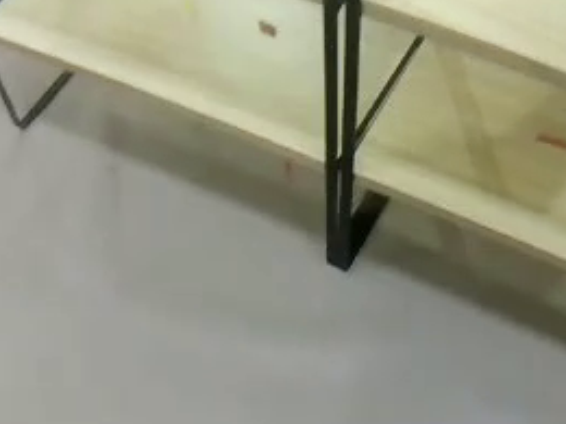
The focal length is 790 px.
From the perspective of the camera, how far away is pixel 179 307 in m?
0.75

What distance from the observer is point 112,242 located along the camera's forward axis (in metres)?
0.79

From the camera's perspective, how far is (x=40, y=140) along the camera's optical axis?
87.0 centimetres

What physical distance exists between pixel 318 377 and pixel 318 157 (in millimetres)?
206

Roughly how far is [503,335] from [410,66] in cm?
26.6

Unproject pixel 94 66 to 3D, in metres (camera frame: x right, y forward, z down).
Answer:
(-0.174, 0.707, -0.137)

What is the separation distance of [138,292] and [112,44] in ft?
0.79

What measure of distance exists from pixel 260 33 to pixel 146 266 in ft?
0.83

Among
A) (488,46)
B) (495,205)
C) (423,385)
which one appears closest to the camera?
(488,46)

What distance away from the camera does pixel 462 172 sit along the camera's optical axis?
0.62m

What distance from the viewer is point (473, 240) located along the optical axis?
772 mm

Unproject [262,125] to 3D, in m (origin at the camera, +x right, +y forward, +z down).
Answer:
(-0.017, 0.657, -0.073)

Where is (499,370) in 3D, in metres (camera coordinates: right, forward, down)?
(0.200, 0.696, 0.145)

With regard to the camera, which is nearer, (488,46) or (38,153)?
(488,46)

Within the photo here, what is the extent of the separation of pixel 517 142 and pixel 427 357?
0.22m

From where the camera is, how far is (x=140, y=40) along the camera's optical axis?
0.72m

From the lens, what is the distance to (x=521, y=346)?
0.71 m

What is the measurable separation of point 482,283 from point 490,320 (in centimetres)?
4.0

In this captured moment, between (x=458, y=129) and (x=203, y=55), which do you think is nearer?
(x=458, y=129)

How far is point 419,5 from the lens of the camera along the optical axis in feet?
1.54

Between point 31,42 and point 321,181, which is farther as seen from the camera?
point 321,181

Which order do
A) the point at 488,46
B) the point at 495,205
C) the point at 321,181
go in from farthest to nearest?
the point at 321,181 → the point at 495,205 → the point at 488,46

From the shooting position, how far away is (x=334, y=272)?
29.93 inches
